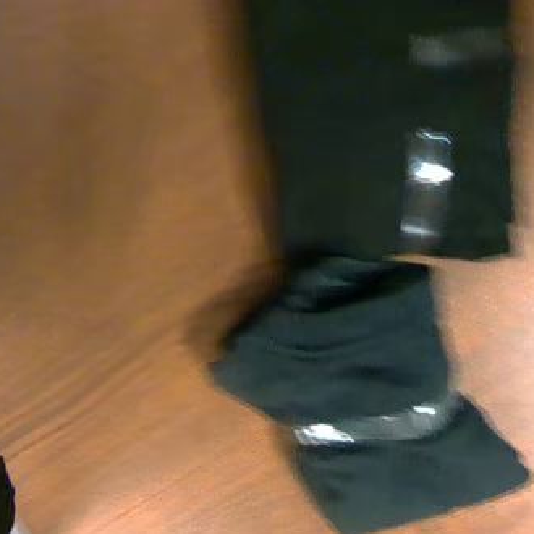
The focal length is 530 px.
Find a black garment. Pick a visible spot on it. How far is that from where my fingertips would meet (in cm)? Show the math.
Where the fingertips would meet: at (259, 482), depth ≈ 9.5 cm
Black garment: at (364, 78), depth ≈ 24.8 cm
Forward = object depth − fingertip depth = 24.8 − 9.5 = 15.3 cm
Right of the fingertips ≈ 5.0 cm
Down from the fingertips ≈ -13.5 cm
Total distance = √(forward² + right² + down²) = √(15.3² + 5.0² + (-13.5)²) = 21.0 cm
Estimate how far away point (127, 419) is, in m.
0.343
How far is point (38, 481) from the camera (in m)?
0.362
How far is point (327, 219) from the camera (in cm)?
26.7
